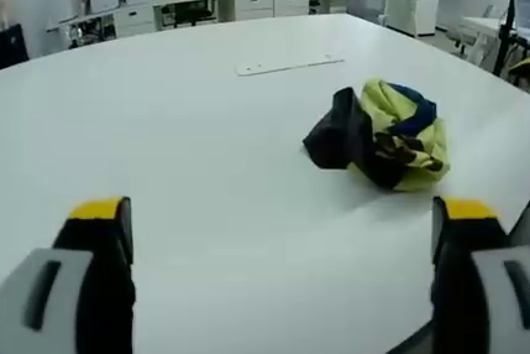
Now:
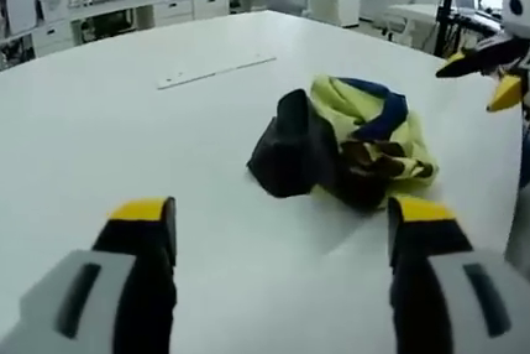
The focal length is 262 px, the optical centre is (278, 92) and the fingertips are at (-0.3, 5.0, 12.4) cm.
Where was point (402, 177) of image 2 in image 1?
[413, 165]
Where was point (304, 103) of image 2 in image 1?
[350, 97]
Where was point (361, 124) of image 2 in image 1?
[396, 122]
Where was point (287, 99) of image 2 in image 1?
[339, 94]
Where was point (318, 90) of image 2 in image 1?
[368, 91]
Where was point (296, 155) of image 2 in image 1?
[340, 138]
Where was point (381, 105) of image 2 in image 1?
[414, 109]
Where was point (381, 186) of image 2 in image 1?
[400, 171]
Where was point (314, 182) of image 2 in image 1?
[350, 160]
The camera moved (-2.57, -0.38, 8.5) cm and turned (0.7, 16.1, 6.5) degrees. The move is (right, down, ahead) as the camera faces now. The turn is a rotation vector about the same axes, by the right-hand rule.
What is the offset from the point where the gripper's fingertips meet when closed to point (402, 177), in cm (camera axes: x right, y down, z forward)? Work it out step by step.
In image 1: (413, 165)
Lens distortion: too large to triangulate
Depth ≈ 20.5 cm
Right of the camera ≈ 11.0 cm
Down from the camera ≈ 7.6 cm
Offset = (right, down, depth) - fingertips = (11.0, 7.6, 20.5) - (-0.3, 5.0, 12.4) = (11.3, 2.6, 8.1) cm
Between the fingers? no
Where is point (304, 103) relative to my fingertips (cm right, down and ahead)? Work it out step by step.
In image 1: (350, 97)
Lens distortion: too large to triangulate
Depth ≈ 26.1 cm
Right of the camera = (x - centre x) × depth / focal length = (304 - 278) × 26.1 / 262 = 2.6 cm
Down from the camera = (y - centre y) × depth / focal length = (103 - 92) × 26.1 / 262 = 1.1 cm
Offset = (right, down, depth) - fingertips = (2.6, 1.1, 26.1) - (-0.3, 5.0, 12.4) = (2.9, -3.9, 13.7) cm
Between the fingers? no
